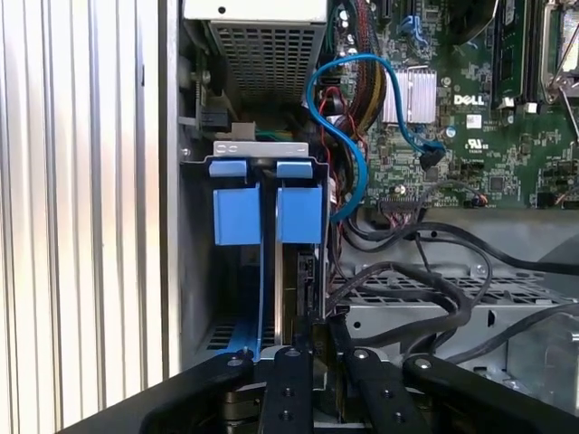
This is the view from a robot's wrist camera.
- Need depth of the spot at pixel 479,296 from the camera. (Unit: centimetres) Format: JSON
- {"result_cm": 23.7}
- how far away is the spot at pixel 254,279 from the camera in this shot
(Unit: centimetres) Format: JSON
- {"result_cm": 30.7}
- From the camera, how far is the spot at pixel 497,102 (centimetres)? Format: JSON
- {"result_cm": 29.6}
- Do you think the spot at pixel 42,224 or the spot at pixel 183,32 is closer to the camera? Format: JSON
- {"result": "spot at pixel 183,32"}
